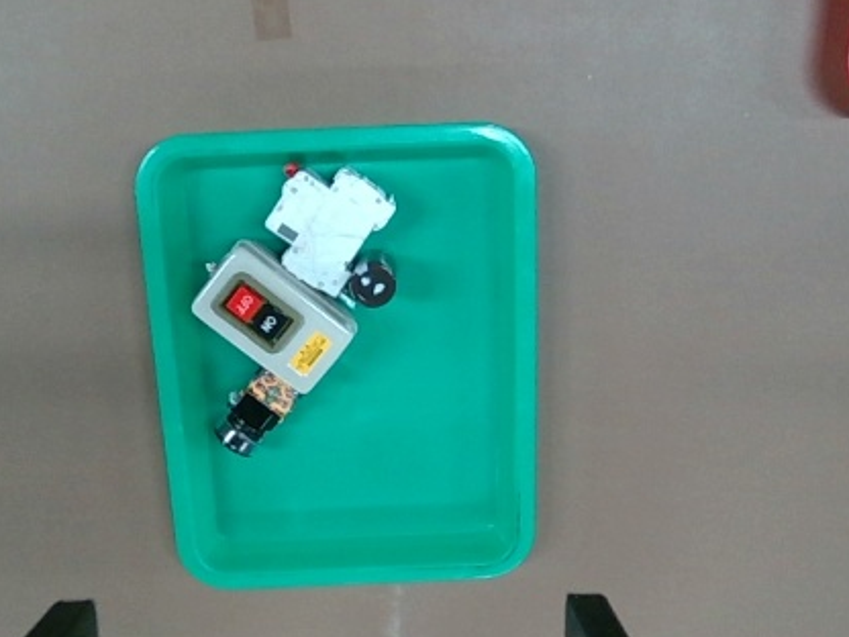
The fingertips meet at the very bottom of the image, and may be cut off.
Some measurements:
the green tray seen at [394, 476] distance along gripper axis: 0.432 m
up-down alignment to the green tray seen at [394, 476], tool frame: down: 0.100 m
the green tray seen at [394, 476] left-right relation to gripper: right
